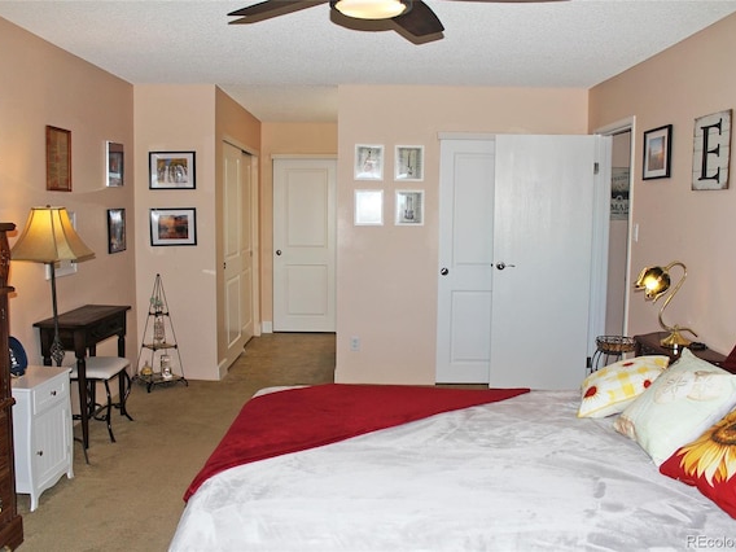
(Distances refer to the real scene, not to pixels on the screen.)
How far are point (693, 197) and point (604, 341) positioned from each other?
101 centimetres

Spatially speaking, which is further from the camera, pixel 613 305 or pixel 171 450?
pixel 613 305

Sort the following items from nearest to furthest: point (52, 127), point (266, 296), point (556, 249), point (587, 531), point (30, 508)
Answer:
point (587, 531) → point (30, 508) → point (52, 127) → point (556, 249) → point (266, 296)

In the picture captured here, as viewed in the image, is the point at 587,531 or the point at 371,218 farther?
the point at 371,218

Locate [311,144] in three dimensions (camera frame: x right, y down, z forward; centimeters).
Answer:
(-65, -152, 754)

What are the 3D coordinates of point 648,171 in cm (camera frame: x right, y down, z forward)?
(176, -66, 414)

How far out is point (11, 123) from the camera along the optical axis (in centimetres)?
344

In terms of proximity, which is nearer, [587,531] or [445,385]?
[587,531]

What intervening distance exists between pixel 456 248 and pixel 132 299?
2.67 metres

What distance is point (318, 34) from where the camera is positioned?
146 inches

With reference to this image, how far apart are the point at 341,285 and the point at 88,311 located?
200cm

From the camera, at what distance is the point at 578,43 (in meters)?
3.87

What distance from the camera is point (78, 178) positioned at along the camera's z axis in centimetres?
424

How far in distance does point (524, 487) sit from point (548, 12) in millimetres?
2369

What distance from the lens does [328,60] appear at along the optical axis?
4.34 m

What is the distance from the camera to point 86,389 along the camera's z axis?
147 inches

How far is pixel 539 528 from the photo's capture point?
187 centimetres

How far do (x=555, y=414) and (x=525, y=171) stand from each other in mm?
2780

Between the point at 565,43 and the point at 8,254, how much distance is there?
3185 mm

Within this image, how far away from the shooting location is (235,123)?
19.9ft

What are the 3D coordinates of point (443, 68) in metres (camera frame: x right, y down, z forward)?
(0.53, -1.45, 4.55)

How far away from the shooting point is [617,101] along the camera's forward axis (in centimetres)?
471

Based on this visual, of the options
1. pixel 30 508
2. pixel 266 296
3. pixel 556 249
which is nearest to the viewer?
pixel 30 508
